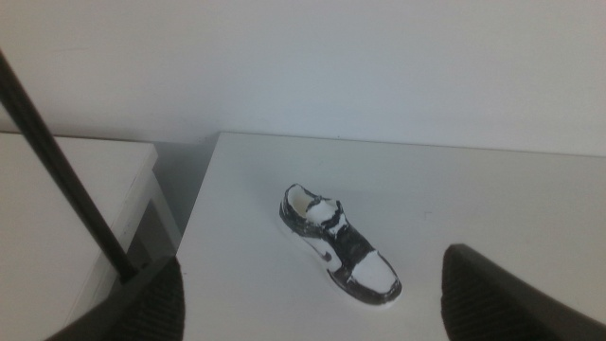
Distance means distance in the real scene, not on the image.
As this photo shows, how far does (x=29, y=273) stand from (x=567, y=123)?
0.686 m

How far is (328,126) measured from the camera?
619mm

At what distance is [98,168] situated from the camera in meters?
0.610

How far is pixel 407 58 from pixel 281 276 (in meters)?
0.300

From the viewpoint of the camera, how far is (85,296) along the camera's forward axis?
478 millimetres

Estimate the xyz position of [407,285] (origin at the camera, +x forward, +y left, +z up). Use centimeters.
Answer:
(46.9, -11.4, -12.5)

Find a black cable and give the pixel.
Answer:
(57, 162)

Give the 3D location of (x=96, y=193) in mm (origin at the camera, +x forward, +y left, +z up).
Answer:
(576, 276, -31)

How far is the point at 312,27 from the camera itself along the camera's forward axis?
51.2cm

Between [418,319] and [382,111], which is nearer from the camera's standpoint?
[418,319]

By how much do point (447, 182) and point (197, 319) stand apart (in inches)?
14.01

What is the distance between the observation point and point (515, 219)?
530mm

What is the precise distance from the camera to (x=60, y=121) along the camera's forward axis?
2.232 ft

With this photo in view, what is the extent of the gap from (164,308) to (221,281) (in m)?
0.391

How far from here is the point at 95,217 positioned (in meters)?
0.443

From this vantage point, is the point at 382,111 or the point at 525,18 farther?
the point at 382,111

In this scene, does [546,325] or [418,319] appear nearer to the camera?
[546,325]

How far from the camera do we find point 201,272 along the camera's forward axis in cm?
48.8
